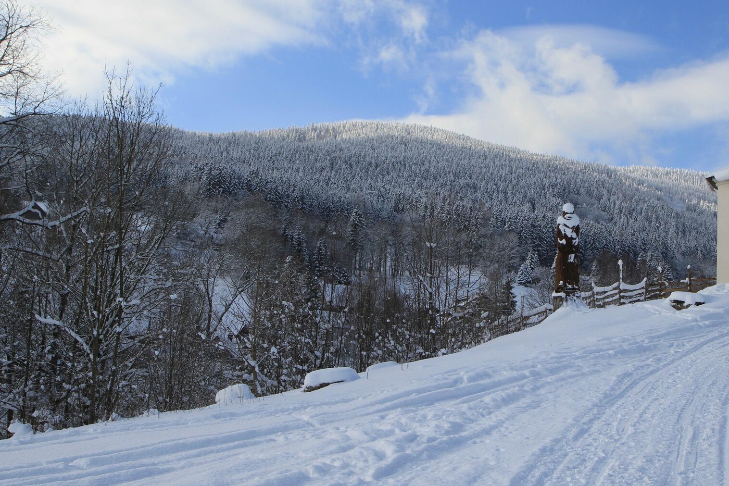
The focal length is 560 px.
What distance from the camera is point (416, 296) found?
2927 cm

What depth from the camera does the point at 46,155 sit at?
1451 centimetres

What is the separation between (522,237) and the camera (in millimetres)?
65420

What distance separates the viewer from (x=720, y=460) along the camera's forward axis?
4.23m

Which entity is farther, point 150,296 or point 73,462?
point 150,296

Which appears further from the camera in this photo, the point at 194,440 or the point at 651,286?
the point at 651,286

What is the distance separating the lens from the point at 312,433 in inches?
213

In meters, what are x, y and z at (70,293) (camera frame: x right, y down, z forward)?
(-6.89, 1.20, 13.65)

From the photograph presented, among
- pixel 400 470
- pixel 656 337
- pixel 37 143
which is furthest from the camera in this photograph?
pixel 37 143

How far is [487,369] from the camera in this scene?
27.7 ft

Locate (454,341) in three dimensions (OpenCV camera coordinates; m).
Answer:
(4.03, 4.39, 24.59)

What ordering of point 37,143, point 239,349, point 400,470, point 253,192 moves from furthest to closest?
1. point 253,192
2. point 239,349
3. point 37,143
4. point 400,470

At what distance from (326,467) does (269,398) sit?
14.6 ft

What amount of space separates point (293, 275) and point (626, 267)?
160ft

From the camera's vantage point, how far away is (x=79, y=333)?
13653 millimetres

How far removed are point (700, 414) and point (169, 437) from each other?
211 inches

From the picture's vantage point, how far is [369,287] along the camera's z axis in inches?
1426

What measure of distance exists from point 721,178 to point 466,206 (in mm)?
18612

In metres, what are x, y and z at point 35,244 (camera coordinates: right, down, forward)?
(-8.71, 0.03, 15.44)

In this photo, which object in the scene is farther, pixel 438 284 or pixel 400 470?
pixel 438 284

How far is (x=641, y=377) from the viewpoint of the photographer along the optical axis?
754 centimetres

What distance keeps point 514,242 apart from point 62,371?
47.1 metres

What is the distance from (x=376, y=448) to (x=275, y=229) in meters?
43.0
